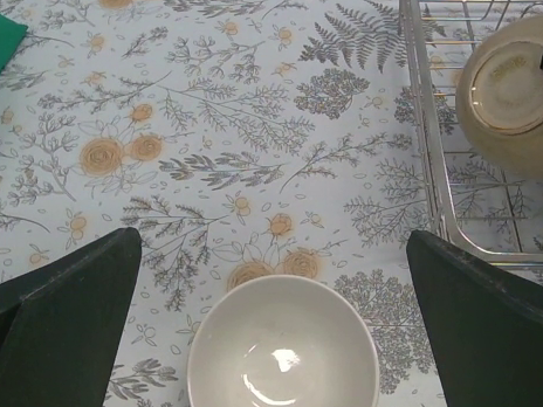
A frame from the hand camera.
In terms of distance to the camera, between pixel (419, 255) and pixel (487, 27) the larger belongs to pixel (487, 27).
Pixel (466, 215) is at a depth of 0.38 m.
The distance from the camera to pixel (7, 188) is 0.40 m.
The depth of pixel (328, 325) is 0.32 m.
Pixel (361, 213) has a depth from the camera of 0.39 m.
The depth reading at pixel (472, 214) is 0.38 m.
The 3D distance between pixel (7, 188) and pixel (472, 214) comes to 0.40 m.
